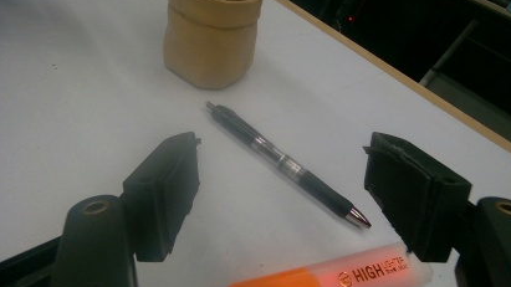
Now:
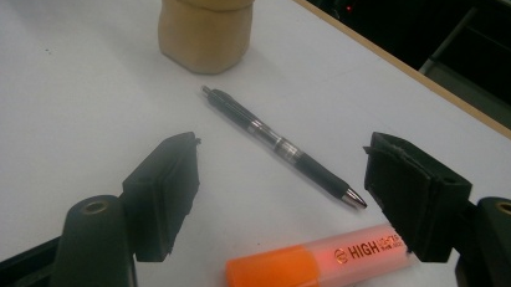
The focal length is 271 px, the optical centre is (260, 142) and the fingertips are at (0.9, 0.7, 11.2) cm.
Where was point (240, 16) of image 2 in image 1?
[245, 33]
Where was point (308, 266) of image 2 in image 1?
out of view
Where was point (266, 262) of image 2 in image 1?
[269, 286]
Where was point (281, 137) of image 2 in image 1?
[285, 154]
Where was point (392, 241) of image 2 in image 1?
[397, 264]
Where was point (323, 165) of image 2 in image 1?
[326, 183]
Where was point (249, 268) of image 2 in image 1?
out of view
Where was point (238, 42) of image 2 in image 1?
[242, 59]
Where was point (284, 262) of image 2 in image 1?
[287, 286]
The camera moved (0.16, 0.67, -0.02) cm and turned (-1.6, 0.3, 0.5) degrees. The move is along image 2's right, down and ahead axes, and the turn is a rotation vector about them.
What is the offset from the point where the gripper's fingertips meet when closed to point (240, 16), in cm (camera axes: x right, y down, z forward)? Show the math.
In image 1: (245, 33)
Lens distortion: small
Without the rotation = (245, 33) rotated by (1.6, -0.3, -0.5) degrees = (242, 24)
Shift in y = 24 - 16 = 8 px, too small to triangulate
Estimated depth ~ 21.7 cm
Right of the camera = (x - centre x) * depth / focal length = (240 - 260) * 21.7 / 271 = -1.6 cm
Down from the camera = (y - centre y) * depth / focal length = (16 - 142) * 21.7 / 271 = -10.1 cm
From the fingertips = (right, down, depth) - fingertips = (-1.6, -10.1, 21.7) - (0.9, 0.7, 11.2) = (-2.5, -10.8, 10.5) cm
Between the fingers? no
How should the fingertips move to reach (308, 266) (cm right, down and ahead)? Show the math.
In image 1: out of view, so can't triangulate
Estimated depth ~ 12.9 cm
Right of the camera = (x - centre x) * depth / focal length = (308 - 260) * 12.9 / 271 = 2.3 cm
Down from the camera = (y - centre y) * depth / focal length = (266 - 142) * 12.9 / 271 = 5.9 cm
From the fingertips = (right, down, depth) - fingertips = (2.3, 5.9, 12.9) - (0.9, 0.7, 11.2) = (1.4, 5.2, 1.7) cm
Between the fingers? no
